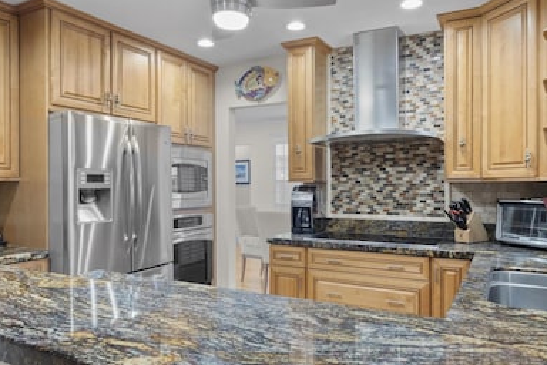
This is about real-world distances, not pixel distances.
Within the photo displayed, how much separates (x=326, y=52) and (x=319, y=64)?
17cm

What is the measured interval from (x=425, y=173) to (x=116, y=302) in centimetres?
279

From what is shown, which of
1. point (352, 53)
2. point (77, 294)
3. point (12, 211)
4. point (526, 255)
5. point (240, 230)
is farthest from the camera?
point (240, 230)

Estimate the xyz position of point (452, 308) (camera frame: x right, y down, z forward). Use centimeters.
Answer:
(52, 37, 132)

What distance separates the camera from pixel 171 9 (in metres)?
2.82

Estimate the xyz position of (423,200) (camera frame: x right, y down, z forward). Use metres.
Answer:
(1.13, 0.13, 3.37)

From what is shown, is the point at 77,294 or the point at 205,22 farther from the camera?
the point at 205,22

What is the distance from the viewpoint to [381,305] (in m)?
2.84

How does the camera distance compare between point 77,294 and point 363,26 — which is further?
point 363,26

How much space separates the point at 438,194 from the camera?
3323 millimetres

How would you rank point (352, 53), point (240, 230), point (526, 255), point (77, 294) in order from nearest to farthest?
point (77, 294) < point (526, 255) < point (352, 53) < point (240, 230)

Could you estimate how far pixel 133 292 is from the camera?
1140 mm

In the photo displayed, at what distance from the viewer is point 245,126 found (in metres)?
7.53

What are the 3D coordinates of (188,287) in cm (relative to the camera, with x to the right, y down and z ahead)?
(-23, 29, 122)

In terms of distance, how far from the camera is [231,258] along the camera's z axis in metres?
4.33

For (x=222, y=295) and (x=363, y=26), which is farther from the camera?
(x=363, y=26)

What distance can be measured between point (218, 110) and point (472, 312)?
335 cm

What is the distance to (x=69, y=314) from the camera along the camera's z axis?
948 millimetres

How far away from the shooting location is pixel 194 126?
393cm

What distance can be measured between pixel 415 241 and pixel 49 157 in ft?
8.11

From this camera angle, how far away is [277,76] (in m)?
3.86

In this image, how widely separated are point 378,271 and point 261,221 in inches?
107

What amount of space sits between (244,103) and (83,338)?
3466mm
